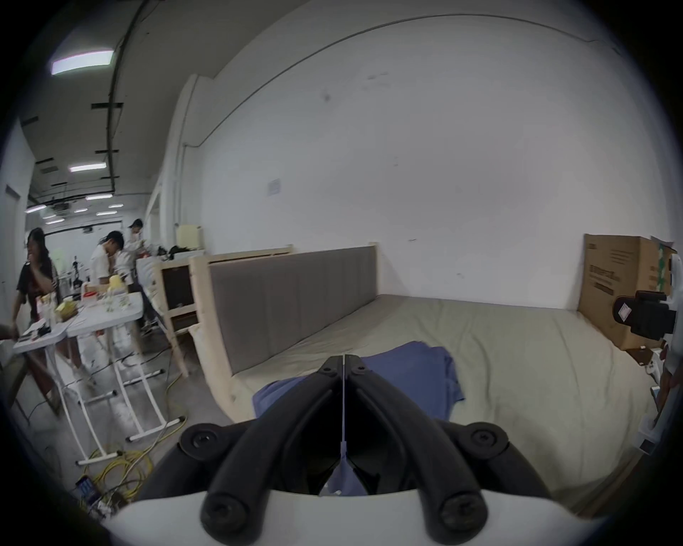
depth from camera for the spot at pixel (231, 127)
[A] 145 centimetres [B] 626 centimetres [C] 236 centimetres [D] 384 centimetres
C
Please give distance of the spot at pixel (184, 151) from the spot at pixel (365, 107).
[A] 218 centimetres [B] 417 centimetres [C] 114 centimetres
B
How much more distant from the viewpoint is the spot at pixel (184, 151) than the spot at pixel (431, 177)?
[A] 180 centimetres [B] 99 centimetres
A
